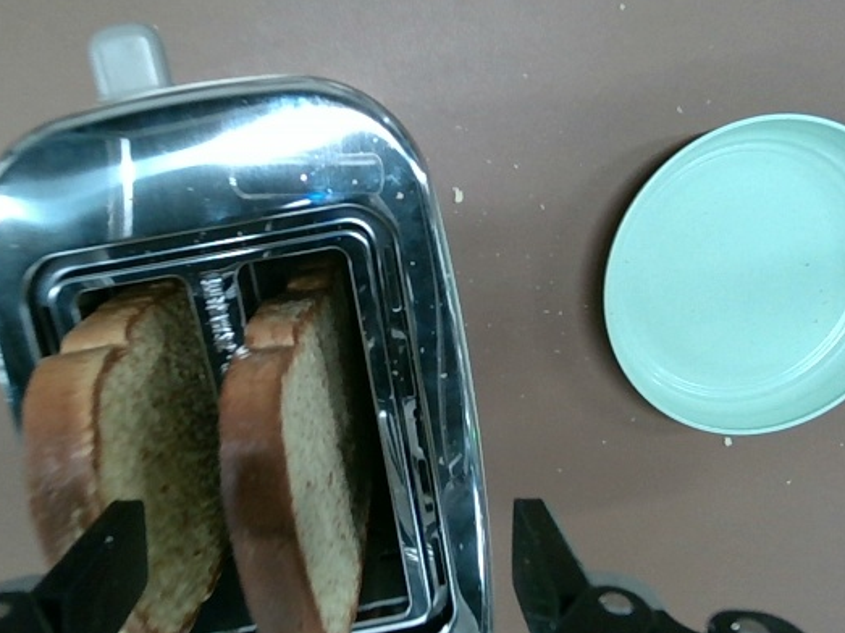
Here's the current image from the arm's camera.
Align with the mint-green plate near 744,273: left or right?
right

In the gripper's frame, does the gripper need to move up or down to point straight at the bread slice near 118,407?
up

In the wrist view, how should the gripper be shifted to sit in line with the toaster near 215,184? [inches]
1.5 left; 3.4 up

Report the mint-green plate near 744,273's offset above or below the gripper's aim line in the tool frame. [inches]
1.7 up

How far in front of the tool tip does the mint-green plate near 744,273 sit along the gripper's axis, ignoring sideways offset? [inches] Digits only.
9.3

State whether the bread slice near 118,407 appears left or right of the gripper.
left

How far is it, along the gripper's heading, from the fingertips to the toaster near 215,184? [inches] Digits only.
1.3

